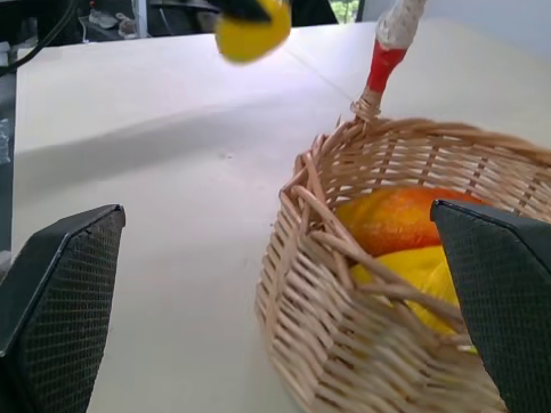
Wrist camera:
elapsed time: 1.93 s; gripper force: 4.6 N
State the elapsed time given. 1.93 s
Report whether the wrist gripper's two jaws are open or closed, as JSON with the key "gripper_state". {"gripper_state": "open"}
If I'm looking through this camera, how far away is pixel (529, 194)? 29.1 centimeters.
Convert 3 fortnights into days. 42 days
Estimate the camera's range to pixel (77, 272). 7.1 centimeters.
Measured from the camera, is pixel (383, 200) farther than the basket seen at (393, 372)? Yes.
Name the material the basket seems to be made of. The basket seems to be made of woven wicker.
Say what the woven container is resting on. The woven container is resting on a white table.
